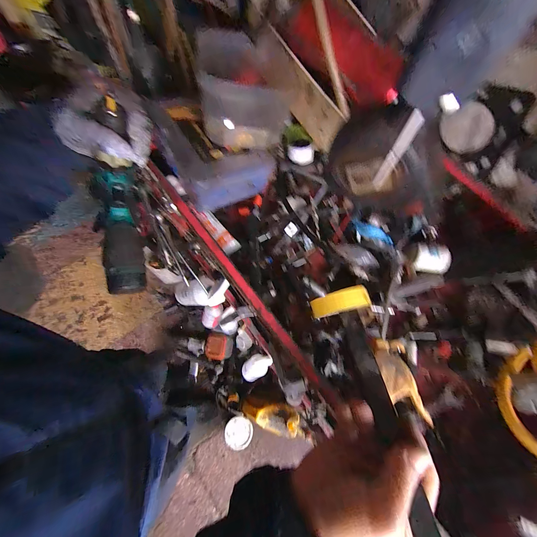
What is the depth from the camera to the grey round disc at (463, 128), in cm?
31.5
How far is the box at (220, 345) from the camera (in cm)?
123.6
